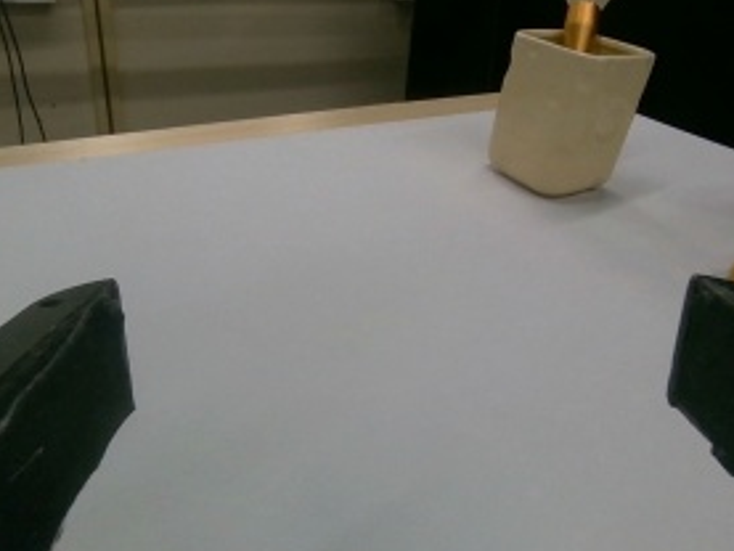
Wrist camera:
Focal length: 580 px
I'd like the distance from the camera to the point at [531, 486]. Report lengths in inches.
8.8 inches
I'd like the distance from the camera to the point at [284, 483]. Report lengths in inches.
8.3 inches
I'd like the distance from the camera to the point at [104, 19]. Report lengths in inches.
52.0 inches
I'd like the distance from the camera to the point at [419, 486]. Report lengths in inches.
8.5 inches
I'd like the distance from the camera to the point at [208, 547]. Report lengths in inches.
7.3 inches
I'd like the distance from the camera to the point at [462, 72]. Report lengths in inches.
56.8 inches
